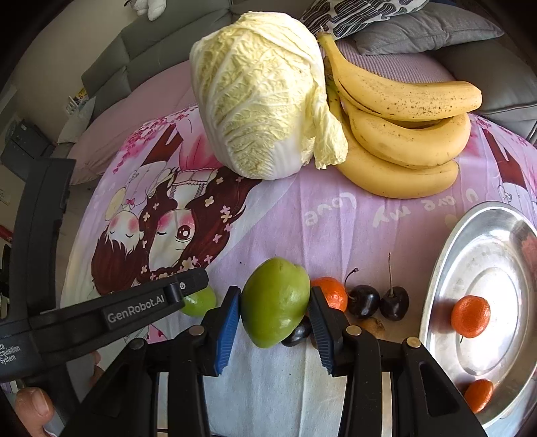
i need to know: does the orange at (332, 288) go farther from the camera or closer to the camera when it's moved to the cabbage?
closer
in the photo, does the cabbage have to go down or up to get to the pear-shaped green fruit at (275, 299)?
down
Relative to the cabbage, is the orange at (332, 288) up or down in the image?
down
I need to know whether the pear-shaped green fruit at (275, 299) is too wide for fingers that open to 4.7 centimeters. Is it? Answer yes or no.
no
